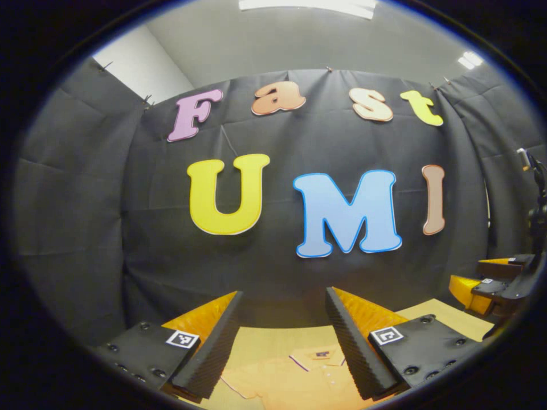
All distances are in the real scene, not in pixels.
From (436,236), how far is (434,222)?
75 mm

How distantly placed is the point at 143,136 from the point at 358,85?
120.7 centimetres

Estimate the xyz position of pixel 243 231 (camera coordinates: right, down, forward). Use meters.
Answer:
(-0.107, 0.107, 0.637)

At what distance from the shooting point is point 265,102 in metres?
0.718

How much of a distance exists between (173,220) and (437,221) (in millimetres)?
1074

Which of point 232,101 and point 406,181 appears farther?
point 232,101

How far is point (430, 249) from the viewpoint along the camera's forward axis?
0.501 meters

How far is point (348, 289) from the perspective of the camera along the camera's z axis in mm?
570

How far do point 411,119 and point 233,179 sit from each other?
0.856 metres

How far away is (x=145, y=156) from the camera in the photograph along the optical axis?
0.758 metres

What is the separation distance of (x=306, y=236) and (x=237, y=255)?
262 millimetres

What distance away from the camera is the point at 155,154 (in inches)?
29.43

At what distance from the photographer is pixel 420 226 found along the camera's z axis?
530 mm

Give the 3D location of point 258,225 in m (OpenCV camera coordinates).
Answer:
(-0.052, 0.083, 0.636)

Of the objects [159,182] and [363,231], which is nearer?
[363,231]

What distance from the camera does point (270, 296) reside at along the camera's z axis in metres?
0.609

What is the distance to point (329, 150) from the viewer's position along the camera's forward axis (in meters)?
0.641

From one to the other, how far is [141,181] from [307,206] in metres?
0.807

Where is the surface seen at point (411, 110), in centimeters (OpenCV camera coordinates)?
(65.0, -53.0, 57.0)

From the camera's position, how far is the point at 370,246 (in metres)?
0.561
